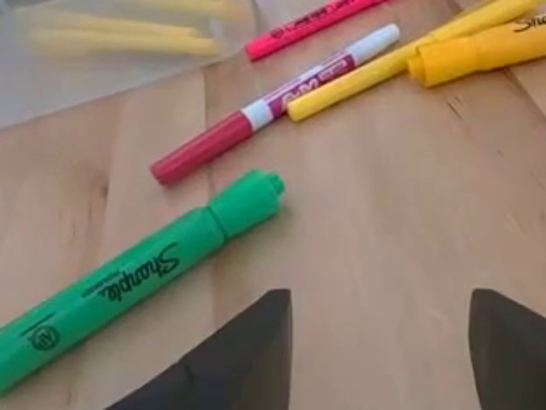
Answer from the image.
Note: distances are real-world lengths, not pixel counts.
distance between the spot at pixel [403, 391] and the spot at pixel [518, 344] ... 8.2 centimetres.
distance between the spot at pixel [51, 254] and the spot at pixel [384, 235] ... 13.5 centimetres.
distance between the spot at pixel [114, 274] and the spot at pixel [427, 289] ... 10.4 centimetres.
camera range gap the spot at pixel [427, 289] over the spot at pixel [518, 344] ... 9.6 centimetres.
